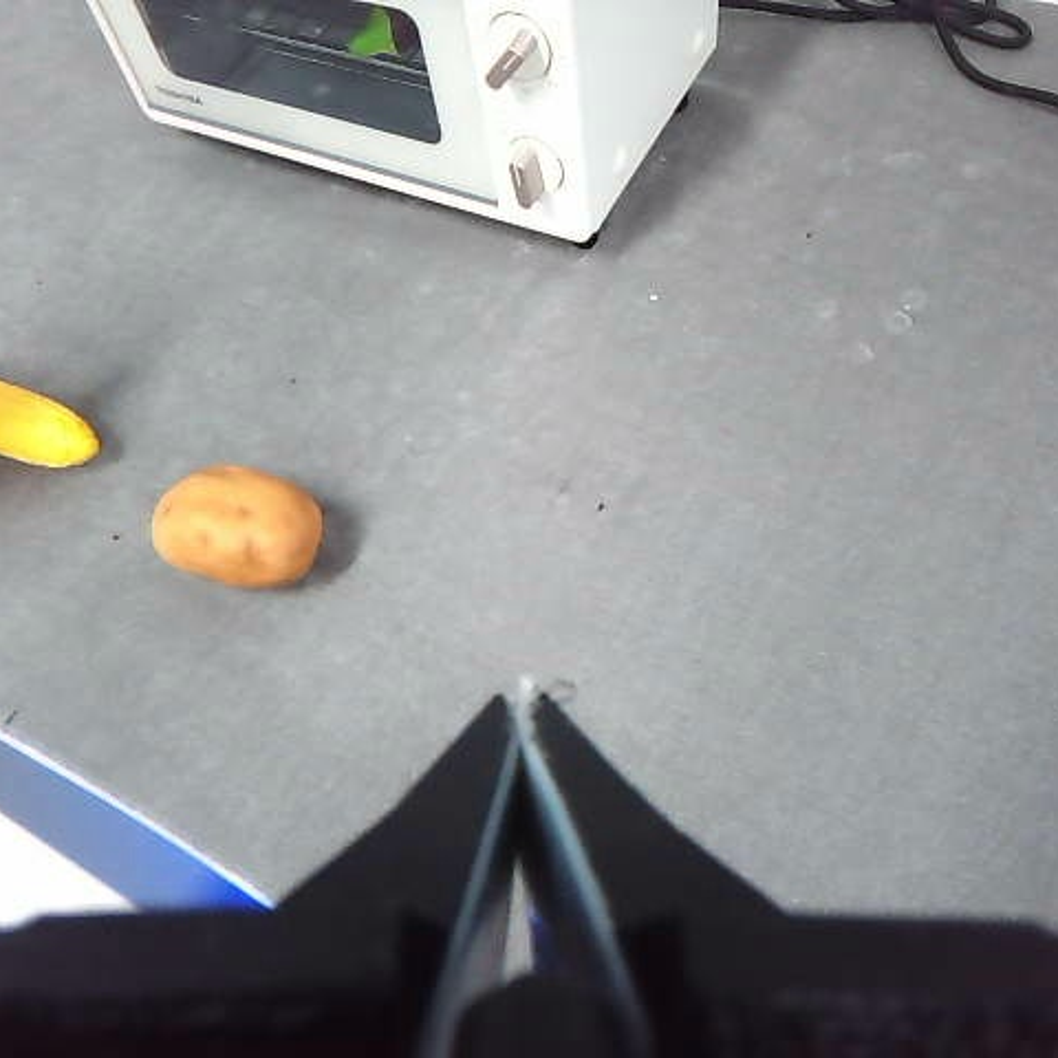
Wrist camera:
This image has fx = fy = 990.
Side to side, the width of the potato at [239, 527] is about six centimetres.
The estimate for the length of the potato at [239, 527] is nine centimetres.
